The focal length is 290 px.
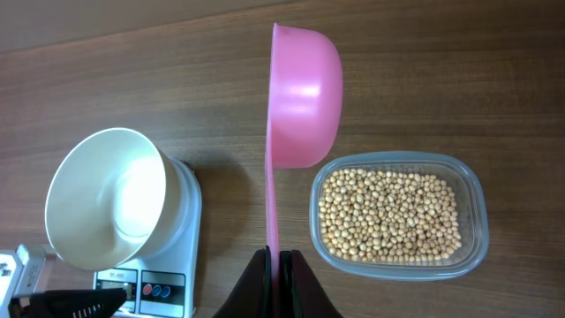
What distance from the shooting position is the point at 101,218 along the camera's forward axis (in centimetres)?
38.6

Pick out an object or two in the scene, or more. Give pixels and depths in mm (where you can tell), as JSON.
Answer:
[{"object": "clear tub", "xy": [474, 208]}, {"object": "pink scoop", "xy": [304, 95], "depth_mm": 114}]

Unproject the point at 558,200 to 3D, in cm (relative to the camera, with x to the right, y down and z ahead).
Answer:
(29.9, 4.5, 30.4)

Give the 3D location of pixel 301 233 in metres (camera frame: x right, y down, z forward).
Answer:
(0.028, 0.095, 0.362)

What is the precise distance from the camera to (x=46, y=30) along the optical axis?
0.614m

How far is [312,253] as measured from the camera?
1.155ft

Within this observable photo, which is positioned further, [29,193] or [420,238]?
[29,193]

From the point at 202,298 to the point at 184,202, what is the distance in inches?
5.02

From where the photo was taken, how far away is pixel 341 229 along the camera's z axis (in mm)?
288

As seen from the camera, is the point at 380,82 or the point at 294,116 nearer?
the point at 294,116

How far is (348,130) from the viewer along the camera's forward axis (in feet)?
1.258

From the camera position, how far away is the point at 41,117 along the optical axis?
543mm

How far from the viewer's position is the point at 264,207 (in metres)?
0.383

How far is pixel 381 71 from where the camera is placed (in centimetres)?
39.4

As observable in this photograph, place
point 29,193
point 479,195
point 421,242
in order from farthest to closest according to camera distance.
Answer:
point 29,193 > point 421,242 > point 479,195

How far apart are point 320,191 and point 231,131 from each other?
0.187 meters

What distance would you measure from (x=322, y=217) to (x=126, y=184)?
0.922ft

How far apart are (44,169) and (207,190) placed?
12.93 inches
